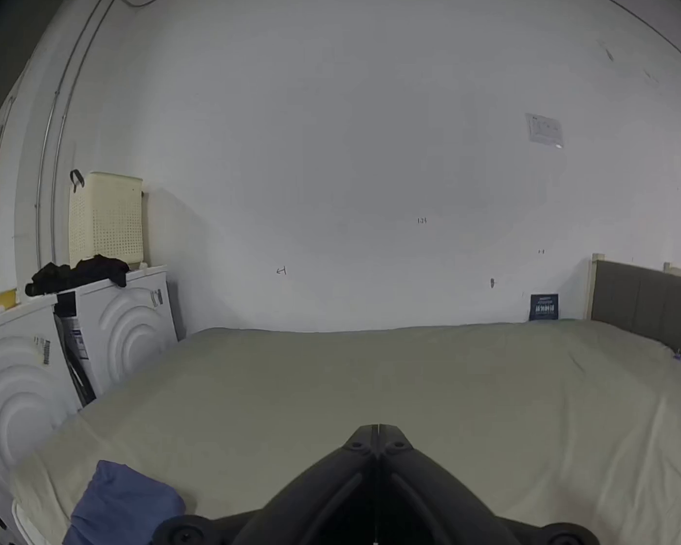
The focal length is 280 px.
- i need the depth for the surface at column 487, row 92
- 1.059 m
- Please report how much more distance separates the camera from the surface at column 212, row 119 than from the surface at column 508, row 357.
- 0.512 m
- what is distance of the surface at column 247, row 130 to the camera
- 1.233 m
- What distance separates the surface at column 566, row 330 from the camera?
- 0.877 m
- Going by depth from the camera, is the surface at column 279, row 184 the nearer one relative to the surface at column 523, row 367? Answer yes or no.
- no
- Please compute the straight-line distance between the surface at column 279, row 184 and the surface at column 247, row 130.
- 0.353 m
